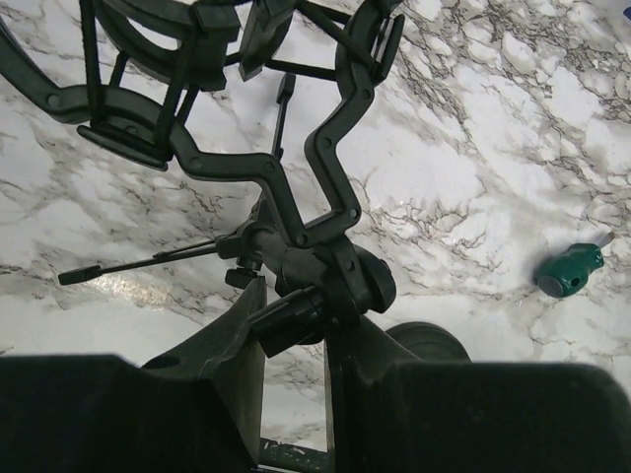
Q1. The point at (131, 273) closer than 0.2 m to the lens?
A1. no

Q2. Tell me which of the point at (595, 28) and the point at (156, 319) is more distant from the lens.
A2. the point at (595, 28)

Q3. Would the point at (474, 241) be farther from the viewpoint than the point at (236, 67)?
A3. yes

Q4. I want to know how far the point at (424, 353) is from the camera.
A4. approx. 0.308 m

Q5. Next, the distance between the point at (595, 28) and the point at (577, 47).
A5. approx. 0.026 m

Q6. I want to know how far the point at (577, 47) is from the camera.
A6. approx. 0.335 m

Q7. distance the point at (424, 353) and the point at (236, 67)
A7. approx. 0.256 m

